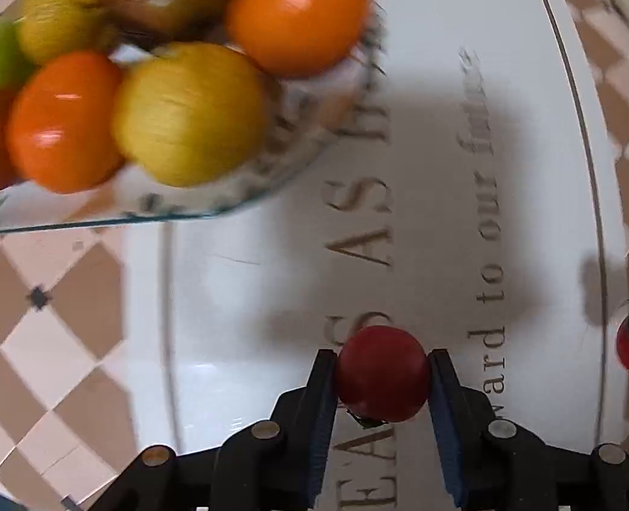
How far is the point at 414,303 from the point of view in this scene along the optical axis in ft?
0.52

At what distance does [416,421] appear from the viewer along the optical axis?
153 mm

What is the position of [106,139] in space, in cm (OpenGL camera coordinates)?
(-8.6, 4.6, -12.8)

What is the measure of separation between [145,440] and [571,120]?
29.4cm

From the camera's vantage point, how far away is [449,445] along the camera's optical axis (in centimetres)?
7.8

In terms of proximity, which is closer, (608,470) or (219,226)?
(608,470)

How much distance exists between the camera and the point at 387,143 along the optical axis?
0.551 ft

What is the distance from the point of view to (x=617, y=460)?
0.05 m

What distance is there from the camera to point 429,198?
0.17 m

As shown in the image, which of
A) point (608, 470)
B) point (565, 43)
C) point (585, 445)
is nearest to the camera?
point (608, 470)

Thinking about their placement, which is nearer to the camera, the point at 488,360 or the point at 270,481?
the point at 270,481

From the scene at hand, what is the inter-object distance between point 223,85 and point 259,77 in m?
0.02

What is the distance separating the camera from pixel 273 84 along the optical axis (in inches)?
6.28

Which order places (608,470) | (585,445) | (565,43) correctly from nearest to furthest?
(608,470) → (585,445) → (565,43)

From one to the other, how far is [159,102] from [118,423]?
0.15 m

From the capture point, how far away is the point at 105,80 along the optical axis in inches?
4.75

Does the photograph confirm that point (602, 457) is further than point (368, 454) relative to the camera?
No

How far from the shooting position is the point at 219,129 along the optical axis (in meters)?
0.12

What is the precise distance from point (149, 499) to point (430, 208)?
15.6 cm

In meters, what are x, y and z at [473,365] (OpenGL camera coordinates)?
(0.073, -0.052, -0.155)

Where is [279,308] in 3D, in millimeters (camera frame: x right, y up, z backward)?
(-15, -23, -159)

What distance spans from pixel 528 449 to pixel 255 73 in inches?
5.70
